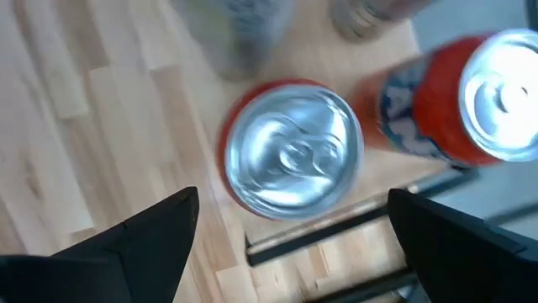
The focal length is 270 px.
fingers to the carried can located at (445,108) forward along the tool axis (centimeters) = 2.5
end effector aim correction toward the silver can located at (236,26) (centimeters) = 2.4 left, then 6.3 up
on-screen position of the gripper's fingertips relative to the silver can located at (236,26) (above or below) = below
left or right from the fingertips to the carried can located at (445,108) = right
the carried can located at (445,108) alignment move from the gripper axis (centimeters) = 6.7 right, then 3.1 up
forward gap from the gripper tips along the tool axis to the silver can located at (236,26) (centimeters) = 1.2
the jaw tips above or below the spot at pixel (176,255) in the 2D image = above
